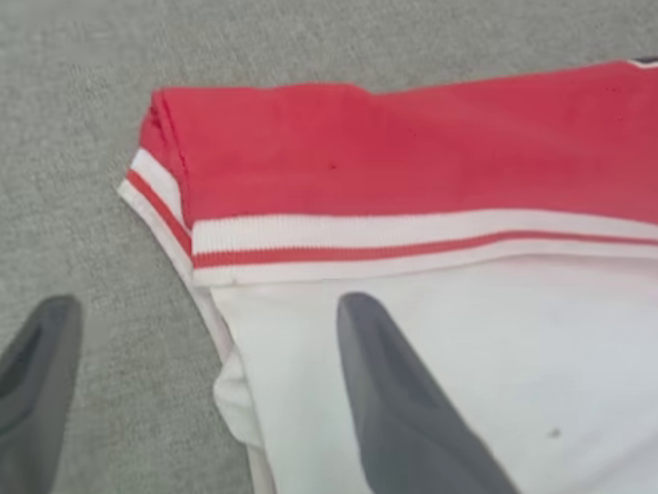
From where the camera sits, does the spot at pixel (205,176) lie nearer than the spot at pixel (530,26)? Yes
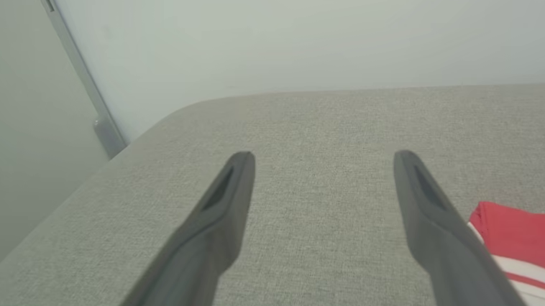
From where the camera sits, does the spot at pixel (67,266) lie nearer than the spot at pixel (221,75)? Yes
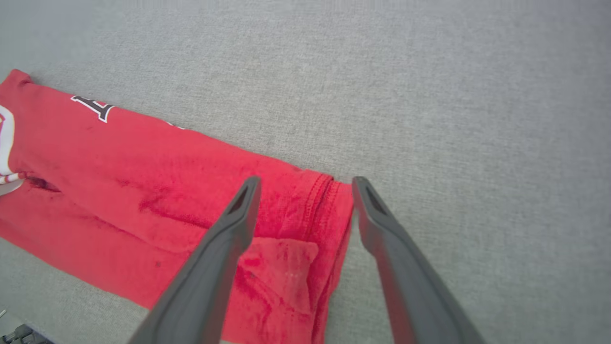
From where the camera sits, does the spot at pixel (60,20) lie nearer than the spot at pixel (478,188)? No
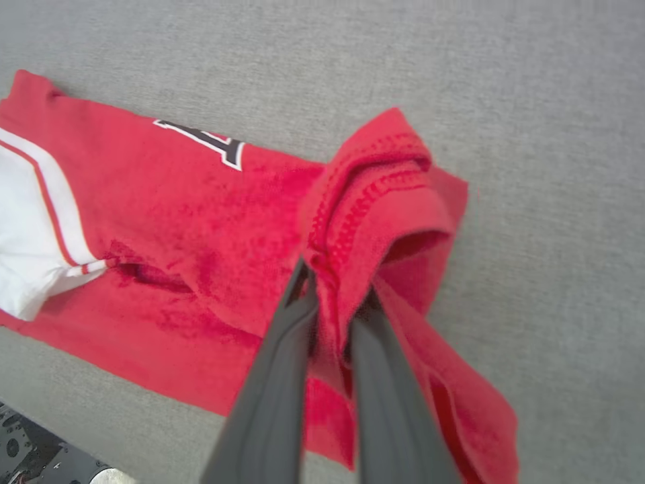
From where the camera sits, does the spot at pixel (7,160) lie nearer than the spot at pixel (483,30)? No
